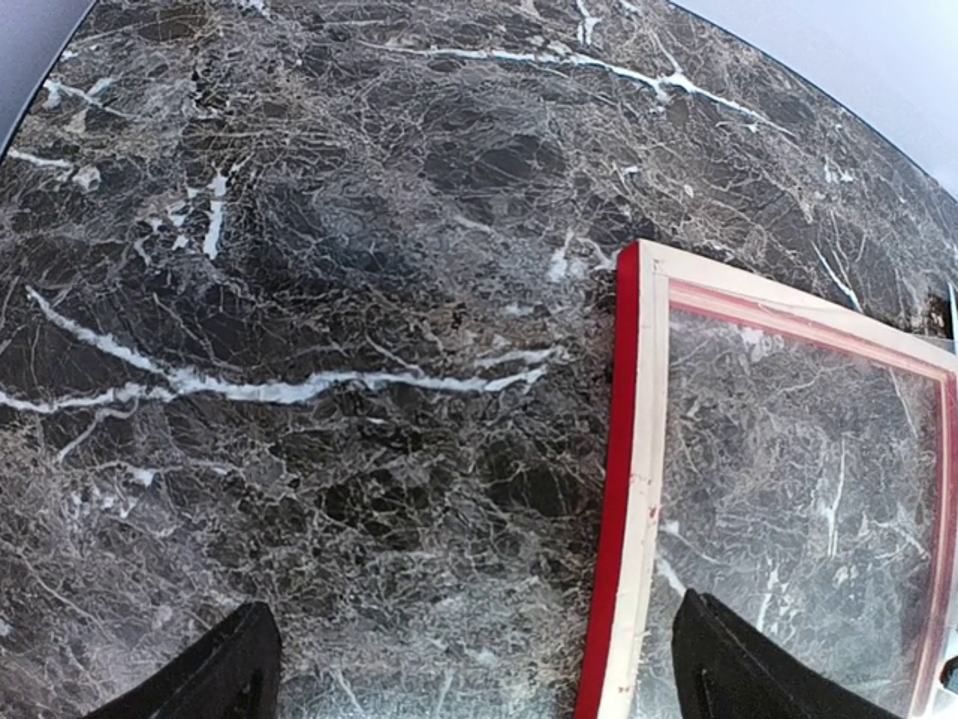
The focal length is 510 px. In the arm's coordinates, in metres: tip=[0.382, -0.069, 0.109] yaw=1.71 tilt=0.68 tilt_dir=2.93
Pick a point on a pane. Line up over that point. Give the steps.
Pane: at (800, 480)
Spot straight below the gripper: (410, 559)
Offset right in the image ≈ 0.208 m
Offset up in the image ≈ 0.016 m
Image right, in the arm's axes = (cos(yaw), sin(yaw)) = (cos(1.71), sin(1.71)) = (-0.139, 0.990)
Image up, in the arm's axes = (-sin(yaw), cos(yaw)) = (-0.990, -0.139)
Move = offset right × image right + offset up × image up = 0.208 × (-0.139, 0.990) + 0.016 × (-0.990, -0.139) = (-0.045, 0.204) m
New position = tip + move = (0.382, -0.069) + (-0.045, 0.204) = (0.337, 0.135) m
Distance to move = √((-0.045)² + 0.204²) = 0.209 m
Lined up already (within 0.02 m)? 0.209 ≥ 0.02, so no
